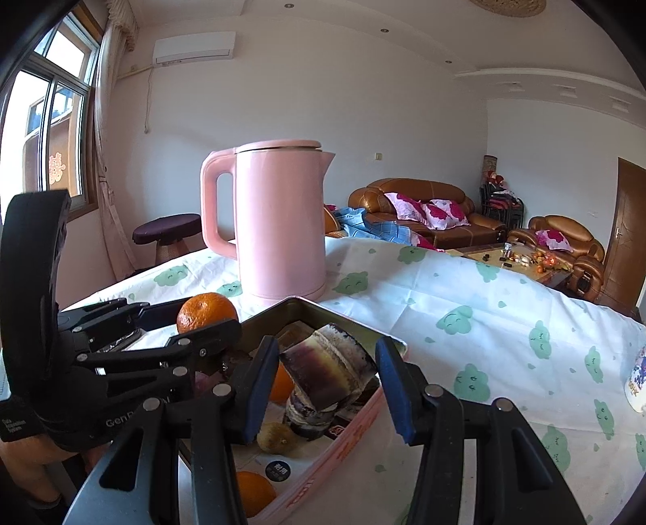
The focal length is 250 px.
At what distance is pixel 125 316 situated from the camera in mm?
132

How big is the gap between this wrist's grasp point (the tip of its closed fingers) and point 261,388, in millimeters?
51

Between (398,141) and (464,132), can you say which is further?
(464,132)

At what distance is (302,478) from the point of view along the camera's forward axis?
0.106m

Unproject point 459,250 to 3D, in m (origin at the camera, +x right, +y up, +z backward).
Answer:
(1.028, 0.216, -1.705)

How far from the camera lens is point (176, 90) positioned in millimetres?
1487

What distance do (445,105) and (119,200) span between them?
431.9 cm

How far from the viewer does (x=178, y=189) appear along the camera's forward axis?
6.247 feet

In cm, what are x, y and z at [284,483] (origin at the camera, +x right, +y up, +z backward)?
(-3.0, -14.7, -13.1)

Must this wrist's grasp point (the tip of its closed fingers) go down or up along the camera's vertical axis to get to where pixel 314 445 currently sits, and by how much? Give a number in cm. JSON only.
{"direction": "down", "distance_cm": 9.5}

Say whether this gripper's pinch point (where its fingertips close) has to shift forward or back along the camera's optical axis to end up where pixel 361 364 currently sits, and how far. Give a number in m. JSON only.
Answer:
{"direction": "back", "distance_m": 0.023}

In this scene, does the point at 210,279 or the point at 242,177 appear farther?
the point at 210,279

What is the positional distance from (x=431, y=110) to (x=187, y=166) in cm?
317.2

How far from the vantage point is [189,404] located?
7.0 centimetres

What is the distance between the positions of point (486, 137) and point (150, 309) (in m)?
5.151

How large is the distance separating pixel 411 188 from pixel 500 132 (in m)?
2.598

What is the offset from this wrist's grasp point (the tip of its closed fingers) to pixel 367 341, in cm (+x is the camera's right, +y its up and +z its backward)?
(4.1, -2.7, -11.4)

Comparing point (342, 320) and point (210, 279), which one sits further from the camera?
point (210, 279)

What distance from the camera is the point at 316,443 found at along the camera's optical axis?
16.5 cm

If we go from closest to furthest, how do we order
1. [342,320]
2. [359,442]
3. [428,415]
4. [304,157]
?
[428,415] < [359,442] < [342,320] < [304,157]

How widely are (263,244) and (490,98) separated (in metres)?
5.181

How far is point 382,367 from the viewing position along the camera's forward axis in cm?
10.6

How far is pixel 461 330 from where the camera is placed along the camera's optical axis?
0.298 m

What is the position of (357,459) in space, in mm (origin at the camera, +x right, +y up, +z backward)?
(25, -140, -153)

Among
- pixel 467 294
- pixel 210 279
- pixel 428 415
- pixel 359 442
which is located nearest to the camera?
pixel 428 415

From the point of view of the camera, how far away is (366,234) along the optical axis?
133.8 centimetres

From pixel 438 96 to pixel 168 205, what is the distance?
148.34 inches
